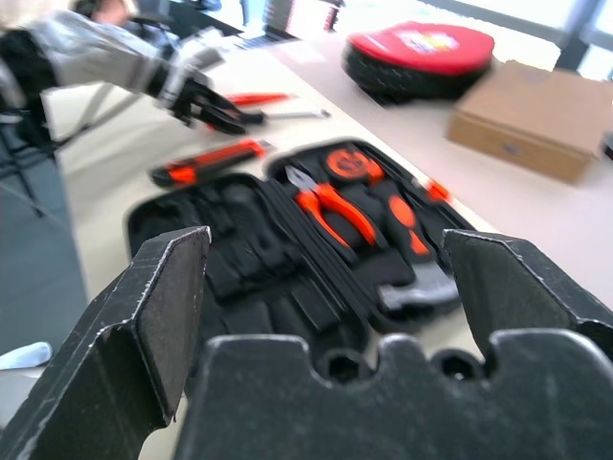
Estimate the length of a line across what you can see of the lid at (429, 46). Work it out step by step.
True span ~ 21.4 cm
Endpoints: (353, 35), (491, 56)
Span in pixels = sqrt((491 - 353)**2 + (56 - 35)**2) = 140 px
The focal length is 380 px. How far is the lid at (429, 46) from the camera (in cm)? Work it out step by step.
Distance = focal length * true span / span in pixels = 380 * 21.4 / 140 = 58.1 cm
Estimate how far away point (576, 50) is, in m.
0.77
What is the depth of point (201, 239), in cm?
10.3
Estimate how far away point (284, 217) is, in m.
0.36
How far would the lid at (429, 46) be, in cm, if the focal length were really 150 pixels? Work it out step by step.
Distance = focal length * true span / span in pixels = 150 * 21.4 / 140 = 22.9 cm
